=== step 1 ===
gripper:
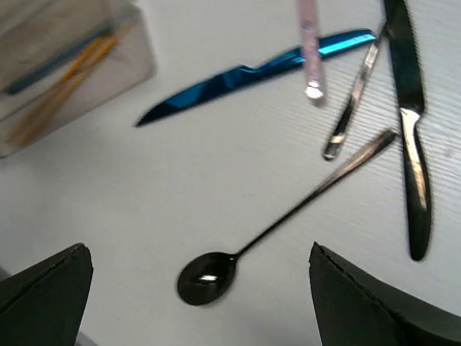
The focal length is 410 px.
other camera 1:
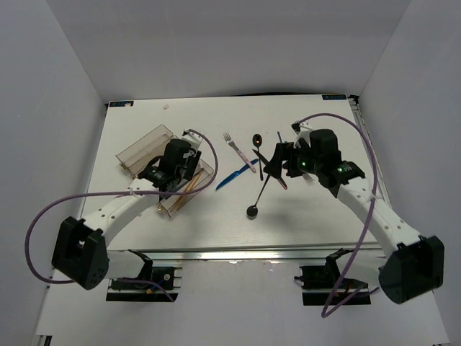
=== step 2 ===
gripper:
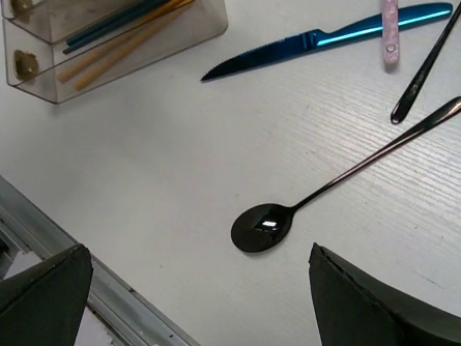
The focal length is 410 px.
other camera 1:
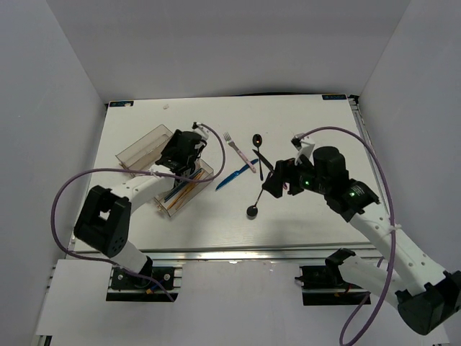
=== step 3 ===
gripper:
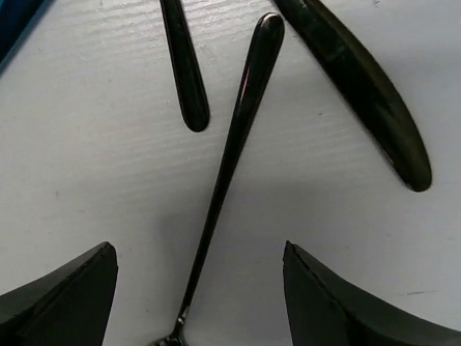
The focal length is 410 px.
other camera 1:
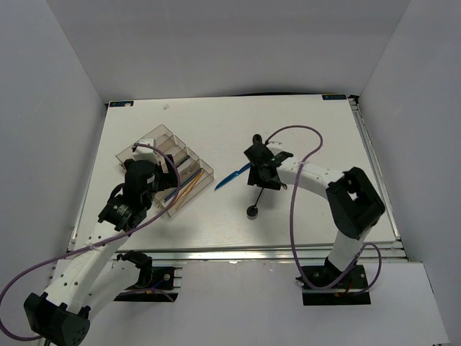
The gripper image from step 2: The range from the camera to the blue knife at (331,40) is 14.2 inches.
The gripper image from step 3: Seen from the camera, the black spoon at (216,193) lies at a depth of 7.0 inches.
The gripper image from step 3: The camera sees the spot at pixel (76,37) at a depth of 6.3 inches.
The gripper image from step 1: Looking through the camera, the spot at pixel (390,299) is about 3.6 inches away.
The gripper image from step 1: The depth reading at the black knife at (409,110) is 11.5 inches.
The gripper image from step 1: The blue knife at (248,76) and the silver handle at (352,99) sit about 3.4 inches from each other.
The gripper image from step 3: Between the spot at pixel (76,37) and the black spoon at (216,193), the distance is 3.3 inches.
